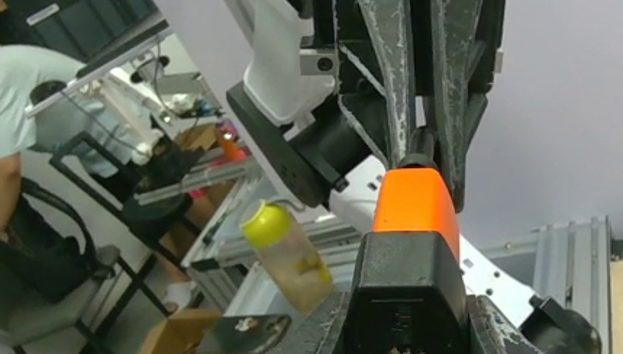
which one is more distant the spot at pixel (x=402, y=261) or the spot at pixel (x=154, y=209)
(a) the spot at pixel (x=402, y=261)
(b) the spot at pixel (x=154, y=209)
(b) the spot at pixel (x=154, y=209)
Check whether the distance from the camera to the spot at pixel (x=581, y=264) is below 400 millimetres.
(a) Yes
(b) No
(b) No
Hey, which is nearer the camera, the spot at pixel (x=306, y=13) or the spot at pixel (x=200, y=58)?
(a) the spot at pixel (x=200, y=58)
(b) the spot at pixel (x=306, y=13)
(b) the spot at pixel (x=306, y=13)
depth of the spot at pixel (x=433, y=305)
(a) 201 millimetres
(b) 372 millimetres
(c) 109 millimetres
(c) 109 millimetres
Estimate the distance between the camera and the spot at pixel (x=600, y=83).
(a) 1094 millimetres
(b) 660 millimetres
(b) 660 millimetres
